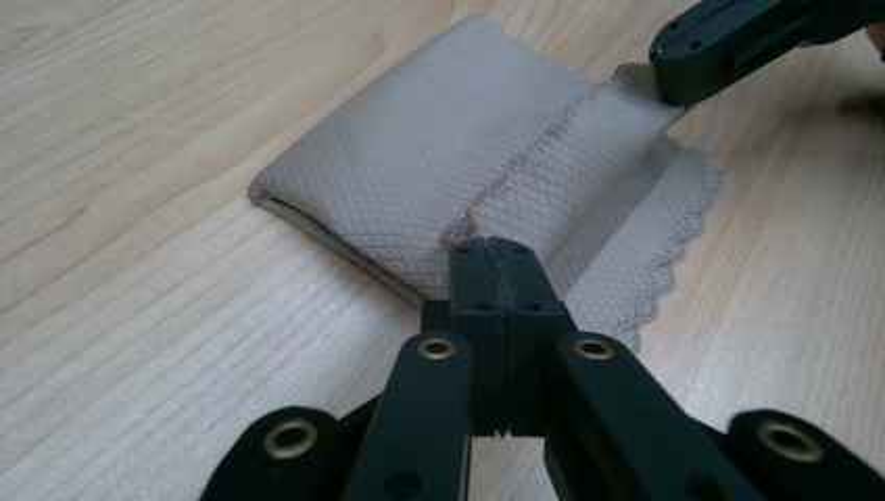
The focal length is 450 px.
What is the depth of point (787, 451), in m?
0.052
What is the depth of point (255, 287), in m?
0.130
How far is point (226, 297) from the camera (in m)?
0.128
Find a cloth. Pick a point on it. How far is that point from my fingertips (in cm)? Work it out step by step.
Where the fingertips would meet: pixel (483, 276), depth ≈ 11.2 cm
Cloth: pixel (481, 147), depth ≈ 14.9 cm
Ahead = object depth - fingertip depth = 14.9 - 11.2 = 3.7 cm
Right of the fingertips ≈ 0.3 cm
Down from the fingertips ≈ -4.0 cm
Total distance = √(ahead² + right² + down²) = √(3.7² + 0.3² + (-4.0)²) = 5.5 cm
